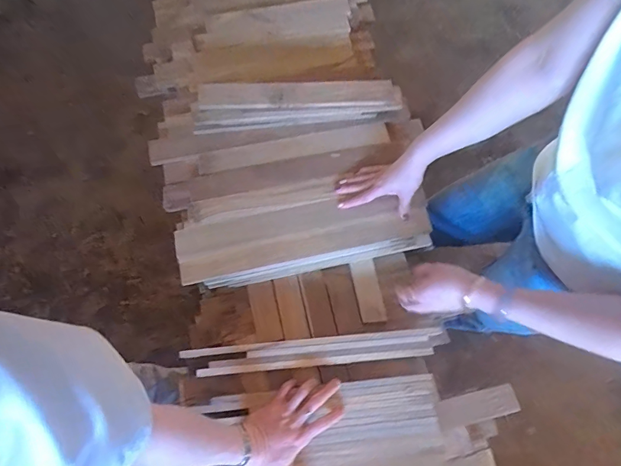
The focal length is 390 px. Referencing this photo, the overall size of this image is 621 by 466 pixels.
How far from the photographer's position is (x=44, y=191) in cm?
142.4

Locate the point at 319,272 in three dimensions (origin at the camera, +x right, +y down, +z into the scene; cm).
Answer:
(1.6, 7.5, 73.7)

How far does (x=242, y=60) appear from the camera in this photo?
74.5 cm

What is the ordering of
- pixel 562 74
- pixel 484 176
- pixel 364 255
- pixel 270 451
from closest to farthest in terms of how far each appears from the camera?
pixel 562 74 → pixel 270 451 → pixel 364 255 → pixel 484 176

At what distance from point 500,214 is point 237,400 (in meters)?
0.579

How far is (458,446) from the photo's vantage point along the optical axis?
64.6 centimetres

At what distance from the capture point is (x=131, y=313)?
4.133 ft

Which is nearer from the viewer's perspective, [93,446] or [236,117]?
[93,446]

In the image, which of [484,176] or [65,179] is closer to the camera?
[484,176]

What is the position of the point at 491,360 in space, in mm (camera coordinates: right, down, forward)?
(577, 407, 1236)

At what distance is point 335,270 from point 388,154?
23.8cm

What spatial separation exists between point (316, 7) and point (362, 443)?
84.1cm

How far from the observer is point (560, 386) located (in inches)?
46.62

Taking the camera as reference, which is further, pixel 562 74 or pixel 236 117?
pixel 236 117

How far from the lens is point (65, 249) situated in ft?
4.286

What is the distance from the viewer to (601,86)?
0.378 meters

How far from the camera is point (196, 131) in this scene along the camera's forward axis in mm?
683

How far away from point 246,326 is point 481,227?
51.0cm

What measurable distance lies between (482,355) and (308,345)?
0.847 metres

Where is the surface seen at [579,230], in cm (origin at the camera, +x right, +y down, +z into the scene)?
(32.7, -0.3, 47.0)

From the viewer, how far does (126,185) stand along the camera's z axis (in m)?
1.339

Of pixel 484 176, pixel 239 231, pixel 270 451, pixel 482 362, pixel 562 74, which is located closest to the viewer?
pixel 562 74

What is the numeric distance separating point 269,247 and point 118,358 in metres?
0.304
